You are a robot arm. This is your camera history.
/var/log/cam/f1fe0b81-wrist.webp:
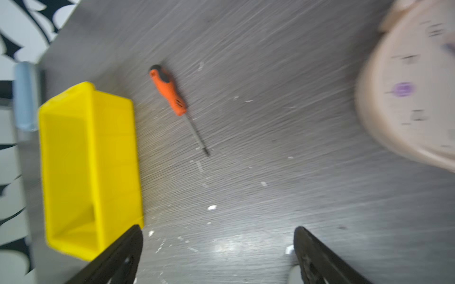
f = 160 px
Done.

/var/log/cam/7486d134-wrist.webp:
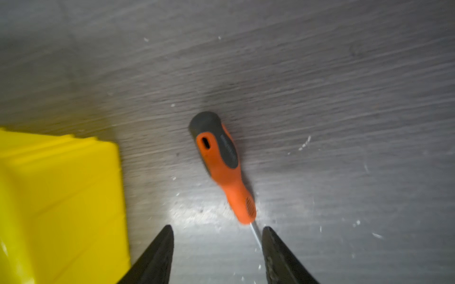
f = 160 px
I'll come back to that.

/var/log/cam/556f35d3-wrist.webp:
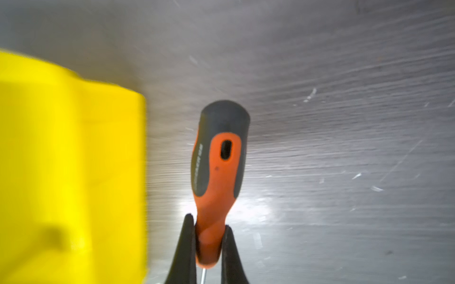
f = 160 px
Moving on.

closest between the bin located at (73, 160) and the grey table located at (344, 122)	The bin.
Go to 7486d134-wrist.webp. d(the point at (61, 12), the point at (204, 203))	17.3 centimetres.
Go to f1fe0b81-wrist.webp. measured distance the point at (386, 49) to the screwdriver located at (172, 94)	22.7 centimetres.
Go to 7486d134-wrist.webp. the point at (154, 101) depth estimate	12.1 centimetres.
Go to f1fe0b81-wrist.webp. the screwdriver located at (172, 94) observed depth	23.7 centimetres.
